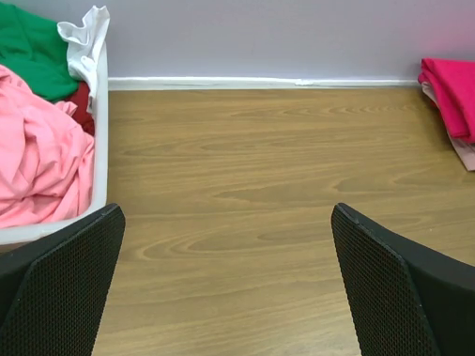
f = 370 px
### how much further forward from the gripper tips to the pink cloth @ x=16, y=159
6.5 in.

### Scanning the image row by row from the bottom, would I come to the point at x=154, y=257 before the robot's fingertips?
Yes.

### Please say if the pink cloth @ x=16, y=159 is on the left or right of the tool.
Left.

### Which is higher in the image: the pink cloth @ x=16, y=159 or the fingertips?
The pink cloth @ x=16, y=159.

